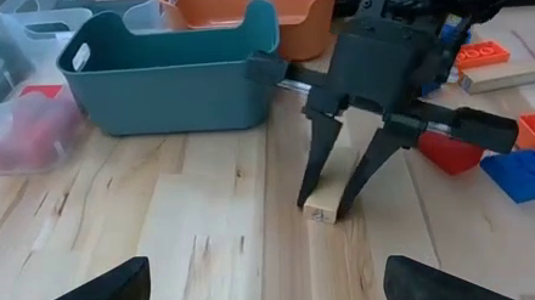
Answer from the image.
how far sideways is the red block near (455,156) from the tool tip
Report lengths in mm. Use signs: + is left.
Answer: -174
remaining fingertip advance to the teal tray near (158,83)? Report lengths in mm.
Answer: 262
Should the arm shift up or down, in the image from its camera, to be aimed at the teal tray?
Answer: up
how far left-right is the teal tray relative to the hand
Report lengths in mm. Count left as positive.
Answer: 74
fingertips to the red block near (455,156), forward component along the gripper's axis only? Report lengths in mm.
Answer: 222
